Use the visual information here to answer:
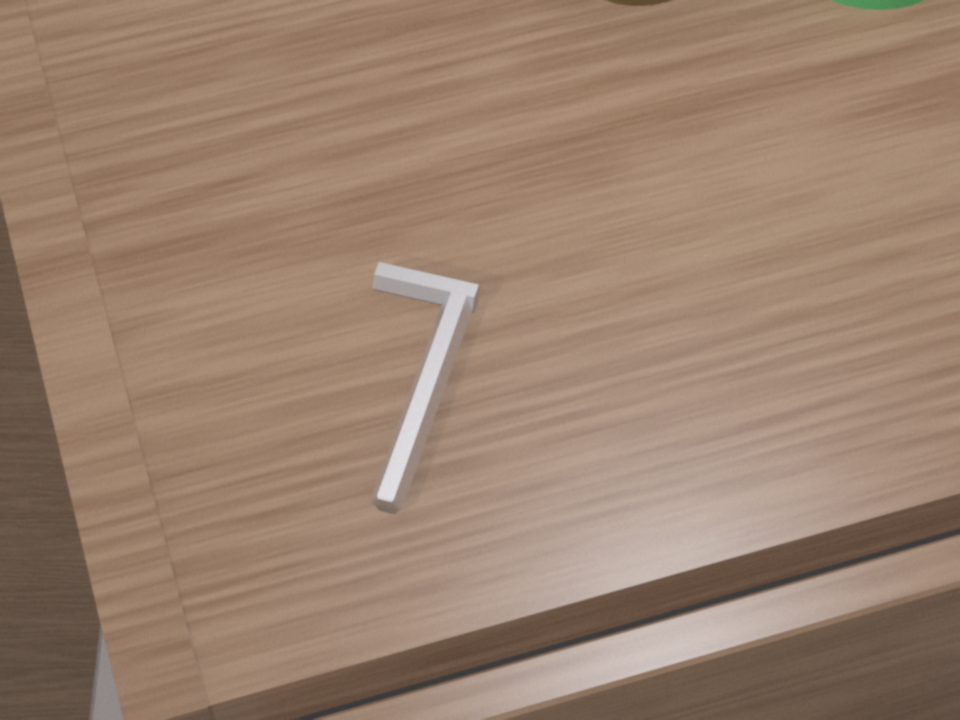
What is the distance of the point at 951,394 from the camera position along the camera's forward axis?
18.67 inches

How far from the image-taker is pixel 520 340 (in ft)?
1.586

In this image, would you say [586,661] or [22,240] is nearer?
[586,661]

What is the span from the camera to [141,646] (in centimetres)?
44.2

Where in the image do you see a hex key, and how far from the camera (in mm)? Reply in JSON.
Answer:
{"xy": [427, 375], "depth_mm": 471}

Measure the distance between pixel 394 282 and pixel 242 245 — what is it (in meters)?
0.039

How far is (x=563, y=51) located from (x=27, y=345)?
138.3cm

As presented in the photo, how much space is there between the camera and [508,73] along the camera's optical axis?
527 millimetres

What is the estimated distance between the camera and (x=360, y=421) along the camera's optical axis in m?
0.472

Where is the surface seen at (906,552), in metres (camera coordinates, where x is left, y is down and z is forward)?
(-0.093, 0.042, 0.474)

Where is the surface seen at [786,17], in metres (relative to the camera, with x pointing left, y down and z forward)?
(-0.076, -0.085, 0.536)

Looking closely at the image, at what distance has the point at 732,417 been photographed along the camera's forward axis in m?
0.472

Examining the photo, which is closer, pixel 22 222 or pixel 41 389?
pixel 22 222

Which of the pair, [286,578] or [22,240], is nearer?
[286,578]

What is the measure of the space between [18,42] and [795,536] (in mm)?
228

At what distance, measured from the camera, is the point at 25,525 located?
5.751 ft

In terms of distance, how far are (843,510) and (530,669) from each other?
74 mm

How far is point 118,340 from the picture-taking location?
19.08 inches
